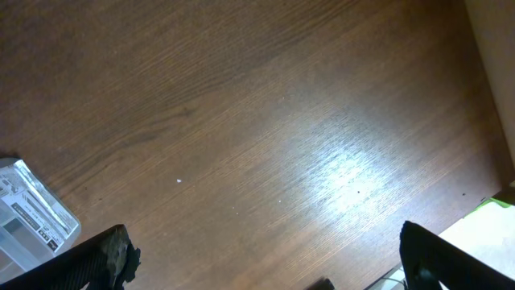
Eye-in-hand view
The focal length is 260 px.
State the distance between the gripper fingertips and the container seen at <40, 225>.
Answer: 25.2cm in a straight line.
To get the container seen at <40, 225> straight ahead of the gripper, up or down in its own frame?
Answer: The gripper should go down.
